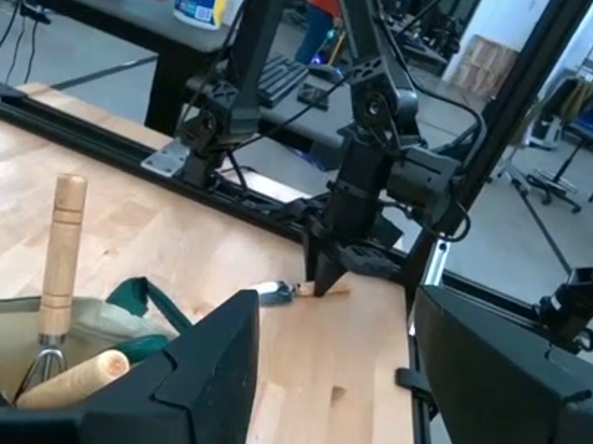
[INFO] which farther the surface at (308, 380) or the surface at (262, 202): surface at (262, 202)
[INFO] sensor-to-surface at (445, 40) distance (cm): 521.4
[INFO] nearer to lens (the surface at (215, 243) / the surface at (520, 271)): surface at (215, 243)
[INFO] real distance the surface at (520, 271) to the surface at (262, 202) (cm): 280.3
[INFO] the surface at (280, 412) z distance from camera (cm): 45.7
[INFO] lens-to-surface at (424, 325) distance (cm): 10.1
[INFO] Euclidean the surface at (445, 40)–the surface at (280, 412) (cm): 548.3
